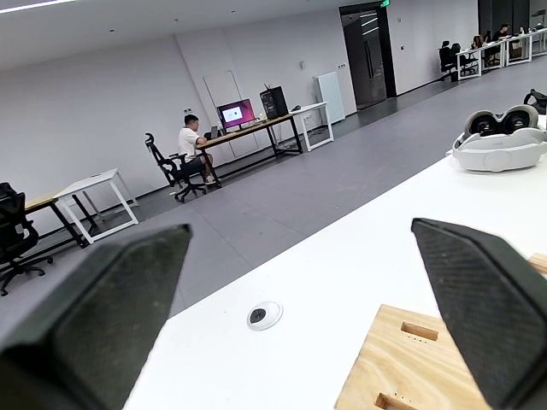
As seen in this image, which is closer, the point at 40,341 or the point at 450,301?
the point at 40,341

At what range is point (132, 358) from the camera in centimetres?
6.3

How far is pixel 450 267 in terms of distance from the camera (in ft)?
0.24

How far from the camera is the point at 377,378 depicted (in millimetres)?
246

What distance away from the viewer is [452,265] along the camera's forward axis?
0.239 feet

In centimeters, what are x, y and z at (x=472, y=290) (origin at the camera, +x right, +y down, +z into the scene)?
(4.7, 1.8, 6.5)

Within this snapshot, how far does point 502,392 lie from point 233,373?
0.35m

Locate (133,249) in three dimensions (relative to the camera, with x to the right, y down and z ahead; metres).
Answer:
(-0.039, 0.008, 0.066)

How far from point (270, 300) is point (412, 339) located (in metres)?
0.23

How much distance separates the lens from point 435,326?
270 millimetres

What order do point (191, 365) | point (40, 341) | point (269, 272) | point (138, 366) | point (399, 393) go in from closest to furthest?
point (40, 341)
point (138, 366)
point (399, 393)
point (191, 365)
point (269, 272)

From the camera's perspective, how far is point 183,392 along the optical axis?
0.34m

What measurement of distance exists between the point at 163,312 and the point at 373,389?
0.24 meters

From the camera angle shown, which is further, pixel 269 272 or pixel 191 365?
pixel 269 272

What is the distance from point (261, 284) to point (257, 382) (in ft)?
0.59

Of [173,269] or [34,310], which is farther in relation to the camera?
[173,269]

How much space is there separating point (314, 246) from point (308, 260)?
47 millimetres

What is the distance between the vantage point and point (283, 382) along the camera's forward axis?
0.31 m

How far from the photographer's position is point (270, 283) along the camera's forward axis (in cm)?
48.0

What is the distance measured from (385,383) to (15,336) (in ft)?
0.90

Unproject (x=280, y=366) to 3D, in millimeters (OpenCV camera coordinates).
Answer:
(-7, 191, 334)

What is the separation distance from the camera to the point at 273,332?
382 millimetres

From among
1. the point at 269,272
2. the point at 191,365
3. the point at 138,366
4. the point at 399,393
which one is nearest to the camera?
the point at 138,366
